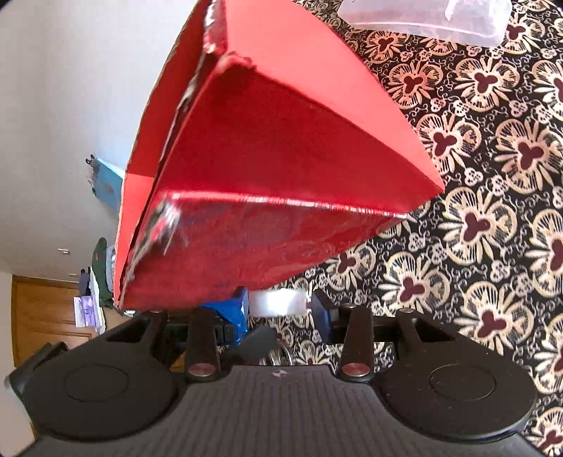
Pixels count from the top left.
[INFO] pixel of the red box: (x=267, y=148)
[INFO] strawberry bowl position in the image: Can't see any strawberry bowl.
